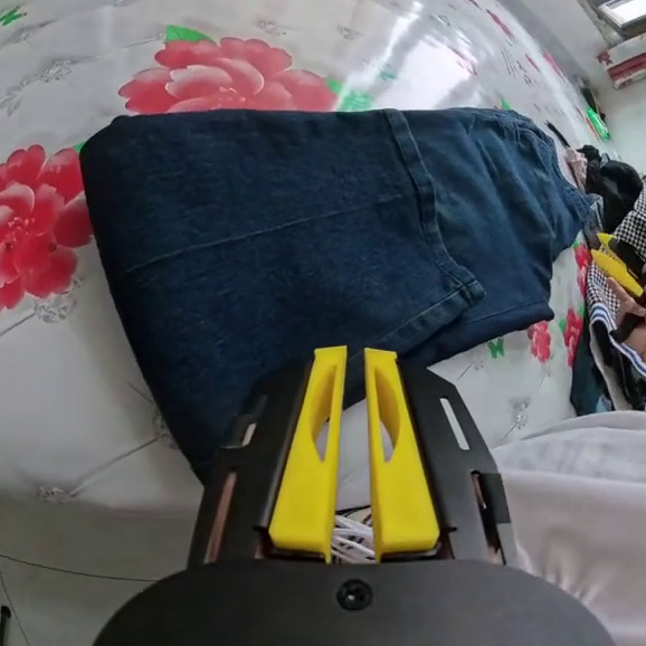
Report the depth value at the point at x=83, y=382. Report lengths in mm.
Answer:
177 millimetres.
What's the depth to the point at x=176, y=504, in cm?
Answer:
19 centimetres.
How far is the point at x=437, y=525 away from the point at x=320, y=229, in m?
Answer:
0.23 metres.
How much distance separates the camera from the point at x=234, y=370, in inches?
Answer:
8 inches.
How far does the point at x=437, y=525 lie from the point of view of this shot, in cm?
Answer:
6 centimetres.
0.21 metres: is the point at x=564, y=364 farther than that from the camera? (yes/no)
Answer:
Yes.
